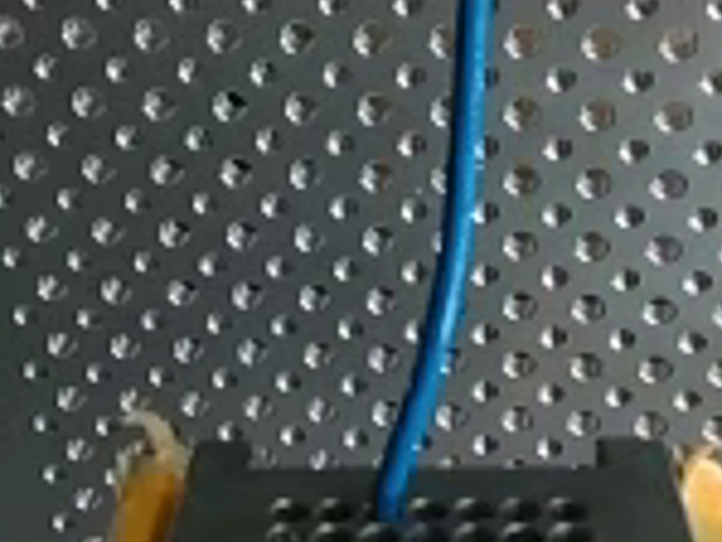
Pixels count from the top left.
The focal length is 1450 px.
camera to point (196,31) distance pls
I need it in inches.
roughly 15.5 inches
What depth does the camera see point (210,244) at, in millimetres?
roughly 425 millimetres
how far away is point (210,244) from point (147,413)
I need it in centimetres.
roughly 6.6 centimetres
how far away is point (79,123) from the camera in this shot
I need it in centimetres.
roughly 41.1 centimetres
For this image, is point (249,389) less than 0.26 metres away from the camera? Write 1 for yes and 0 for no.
0
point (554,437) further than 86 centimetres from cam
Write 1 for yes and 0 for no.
0
